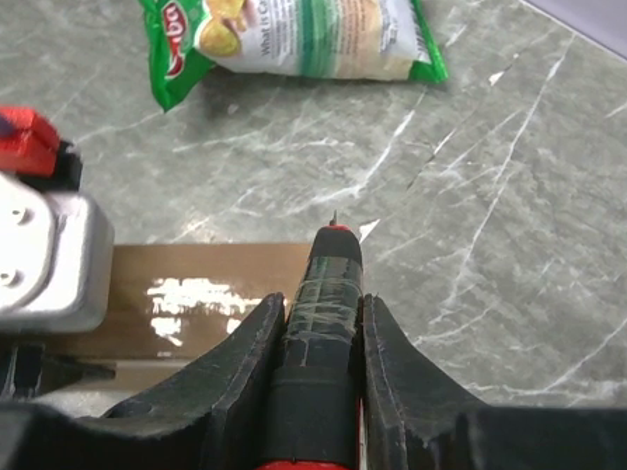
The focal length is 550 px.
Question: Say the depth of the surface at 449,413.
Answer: 7.5 centimetres.

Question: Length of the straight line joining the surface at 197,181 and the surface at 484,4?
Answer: 33.4 centimetres.

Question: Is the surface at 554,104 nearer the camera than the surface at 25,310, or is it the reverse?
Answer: The surface at 25,310.

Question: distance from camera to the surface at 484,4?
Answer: 54.5 centimetres.

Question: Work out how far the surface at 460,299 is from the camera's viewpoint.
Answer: 45.7 centimetres.

